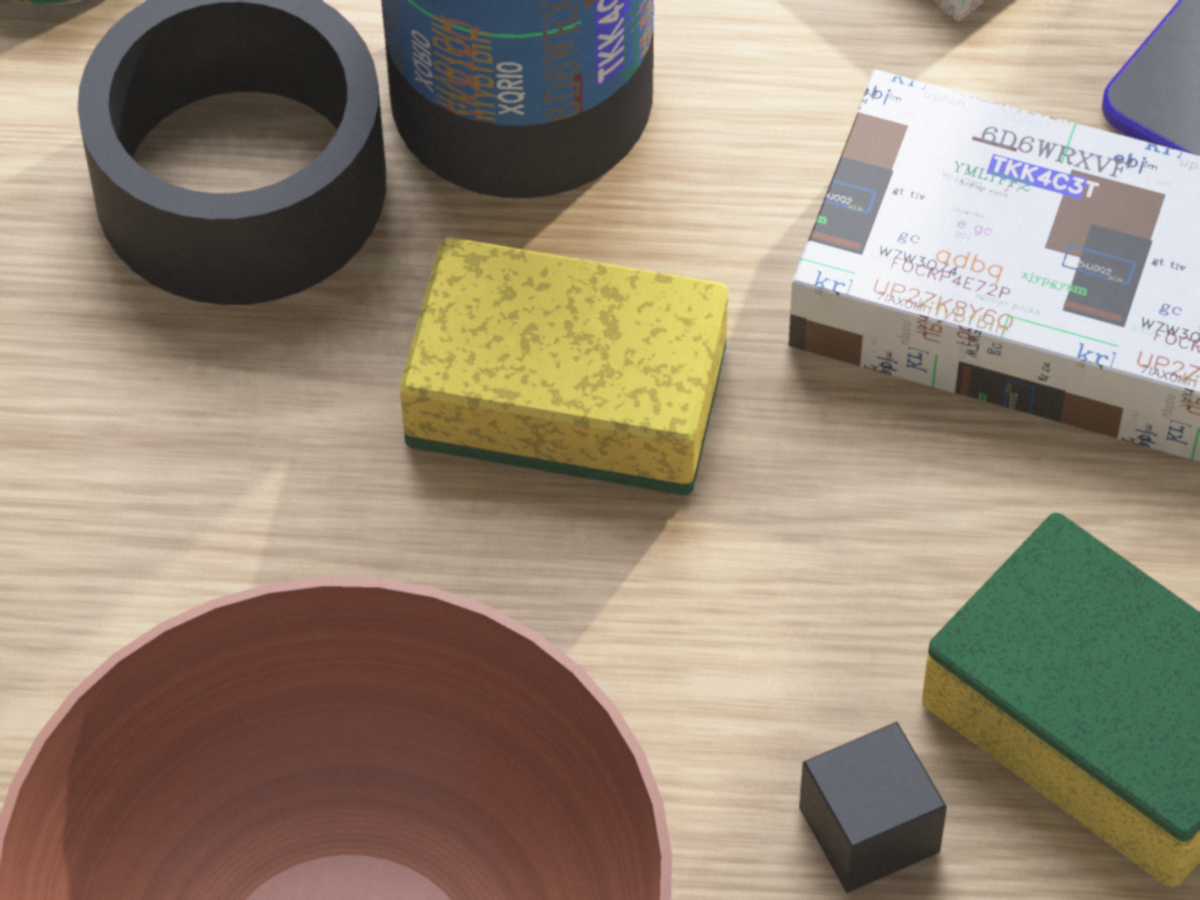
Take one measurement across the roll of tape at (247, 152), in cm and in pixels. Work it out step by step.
True size ≈ 9.5 cm
Endpoints: (85, 152), (384, 152)
Apparent size = 384 − 85 = 299 px
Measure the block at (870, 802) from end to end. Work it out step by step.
True size ≈ 4.1 cm
Endpoints: (845, 744), (900, 869)
Apparent size = √((900 − 845)² + (869 − 744)²) = 137 px
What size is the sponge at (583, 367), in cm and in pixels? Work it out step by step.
True size ≈ 9.5 cm
Endpoints: (413, 338), (715, 391)
Apparent size = √((715 − 413)² + (391 − 338)²) = 307 px
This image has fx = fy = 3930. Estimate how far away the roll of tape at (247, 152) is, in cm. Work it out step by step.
Distance from the camera = focal length × true size ÷ apparent size = 3930 × 9.5 ÷ 299 = 124.9 cm
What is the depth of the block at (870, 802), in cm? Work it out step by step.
Distance from the camera = focal length × true size ÷ apparent size = 3930 × 4.1 ÷ 137 = 117.6 cm
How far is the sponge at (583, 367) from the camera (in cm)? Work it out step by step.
Distance from the camera = focal length × true size ÷ apparent size = 3930 × 9.5 ÷ 307 = 121.6 cm
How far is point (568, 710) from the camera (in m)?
1.122
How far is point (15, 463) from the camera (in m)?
1.233
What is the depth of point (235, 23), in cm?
127.8
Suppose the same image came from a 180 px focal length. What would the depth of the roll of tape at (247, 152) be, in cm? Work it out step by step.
Distance from the camera = focal length × true size ÷ apparent size = 180 × 9.5 ÷ 299 = 5.7 cm
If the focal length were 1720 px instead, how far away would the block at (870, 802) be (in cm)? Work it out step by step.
Distance from the camera = focal length × true size ÷ apparent size = 1720 × 4.1 ÷ 137 = 51.5 cm
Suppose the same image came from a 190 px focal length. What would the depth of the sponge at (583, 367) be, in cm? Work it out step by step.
Distance from the camera = focal length × true size ÷ apparent size = 190 × 9.5 ÷ 307 = 5.9 cm
